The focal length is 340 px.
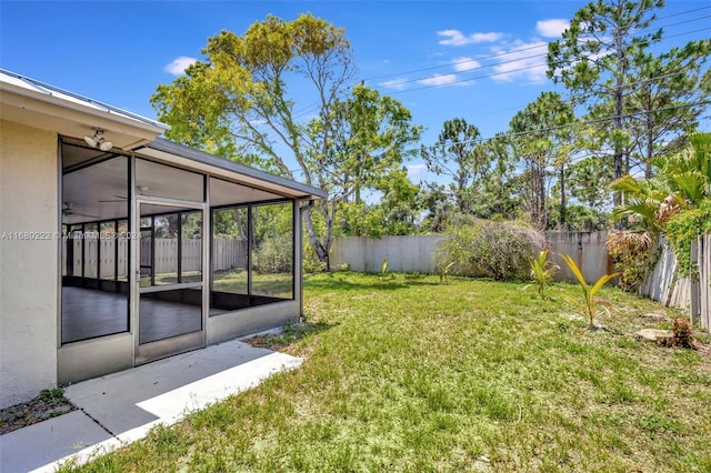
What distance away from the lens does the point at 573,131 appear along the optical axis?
1323cm

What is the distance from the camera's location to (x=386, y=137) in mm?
13086

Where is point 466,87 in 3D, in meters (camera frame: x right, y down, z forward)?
(4.32, -5.84, 13.49)

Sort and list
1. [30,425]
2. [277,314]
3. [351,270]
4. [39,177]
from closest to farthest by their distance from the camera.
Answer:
[30,425] → [39,177] → [277,314] → [351,270]

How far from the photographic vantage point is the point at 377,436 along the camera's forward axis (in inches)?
104

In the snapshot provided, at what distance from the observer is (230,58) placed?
42.8 feet

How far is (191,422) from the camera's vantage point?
2840 mm

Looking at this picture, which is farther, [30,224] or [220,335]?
[220,335]

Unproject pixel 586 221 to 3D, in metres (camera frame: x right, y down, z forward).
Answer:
(12.93, -0.84, 19.34)

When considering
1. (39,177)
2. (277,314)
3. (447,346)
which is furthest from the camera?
(277,314)

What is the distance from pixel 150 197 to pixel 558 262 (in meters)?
11.5

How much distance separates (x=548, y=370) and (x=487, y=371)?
2.27ft

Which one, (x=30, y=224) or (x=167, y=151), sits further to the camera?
(x=167, y=151)

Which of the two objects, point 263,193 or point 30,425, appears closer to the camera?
point 30,425

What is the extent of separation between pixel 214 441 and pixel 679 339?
18.7 feet

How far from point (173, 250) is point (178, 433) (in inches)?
156

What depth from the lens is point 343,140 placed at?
1443cm

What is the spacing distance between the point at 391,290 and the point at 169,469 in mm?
7613

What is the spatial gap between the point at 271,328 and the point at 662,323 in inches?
250

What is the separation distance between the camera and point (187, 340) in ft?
15.1

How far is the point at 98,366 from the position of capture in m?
3.70

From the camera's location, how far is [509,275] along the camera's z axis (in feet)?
36.7

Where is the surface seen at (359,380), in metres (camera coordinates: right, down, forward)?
(0.04, 1.53, 3.68)
